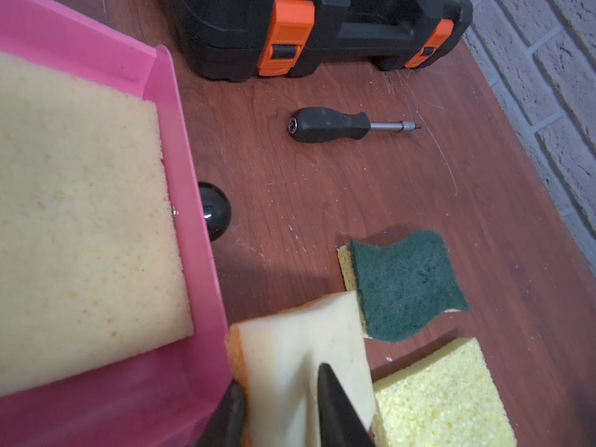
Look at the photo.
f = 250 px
how far between the point at (394, 186) and the point at (284, 292)
Give it in centimetres.
16.6
Estimate the distance between the camera and the point at (566, 363). Give it in centimetres.
29.6
So how far is the point at (127, 319) from the point at (69, 284) (centimetres)?
2.6
Tell me the distance from the viewpoint to the point at (284, 292). Give it in centimetres.
17.7
How far back from the lens is the point at (261, 168) (centimetres)?
20.5
